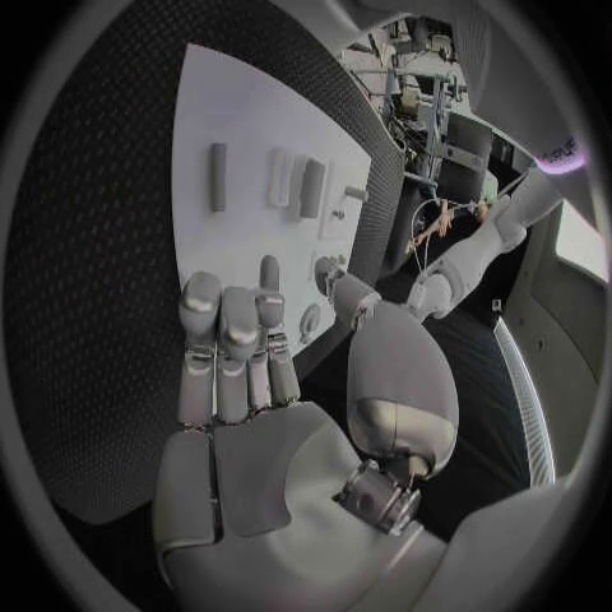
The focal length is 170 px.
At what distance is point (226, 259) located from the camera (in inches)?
7.03

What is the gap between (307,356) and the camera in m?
0.475

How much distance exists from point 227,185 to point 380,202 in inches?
18.93

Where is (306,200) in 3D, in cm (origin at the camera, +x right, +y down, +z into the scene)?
(0.6, -10.7, 20.5)

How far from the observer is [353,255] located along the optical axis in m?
0.452

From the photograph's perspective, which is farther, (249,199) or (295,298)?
(295,298)

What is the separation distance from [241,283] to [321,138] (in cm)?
20.3

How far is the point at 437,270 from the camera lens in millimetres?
362

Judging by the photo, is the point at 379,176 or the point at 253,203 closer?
the point at 253,203

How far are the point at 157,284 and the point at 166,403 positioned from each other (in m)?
0.139

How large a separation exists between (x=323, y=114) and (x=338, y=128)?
1.73 inches

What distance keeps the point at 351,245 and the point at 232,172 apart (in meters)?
0.325

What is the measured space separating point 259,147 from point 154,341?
0.666 ft

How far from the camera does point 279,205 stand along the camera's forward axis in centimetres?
20.5

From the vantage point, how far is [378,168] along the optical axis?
0.375 metres

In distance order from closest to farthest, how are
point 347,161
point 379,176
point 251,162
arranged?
point 251,162, point 347,161, point 379,176

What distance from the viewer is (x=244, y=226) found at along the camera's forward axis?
0.179 meters

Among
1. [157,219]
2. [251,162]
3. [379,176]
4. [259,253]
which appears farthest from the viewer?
[379,176]

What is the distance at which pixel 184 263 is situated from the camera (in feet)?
0.471

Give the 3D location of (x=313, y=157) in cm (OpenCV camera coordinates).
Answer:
(1.6, -16.9, 21.0)

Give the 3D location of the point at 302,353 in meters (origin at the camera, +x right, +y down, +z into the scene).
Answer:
(0.002, 0.103, 0.443)

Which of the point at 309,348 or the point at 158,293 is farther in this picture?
the point at 309,348

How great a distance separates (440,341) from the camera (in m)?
1.387
